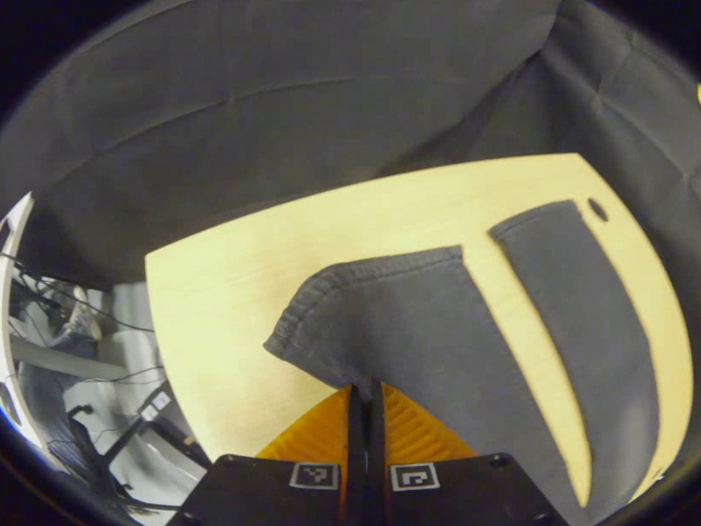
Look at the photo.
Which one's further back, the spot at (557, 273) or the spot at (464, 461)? The spot at (557, 273)
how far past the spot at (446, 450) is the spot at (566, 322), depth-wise 0.159 meters
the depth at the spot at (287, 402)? 0.192 meters
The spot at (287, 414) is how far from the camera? 0.187 meters
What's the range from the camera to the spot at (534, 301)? 0.242 meters
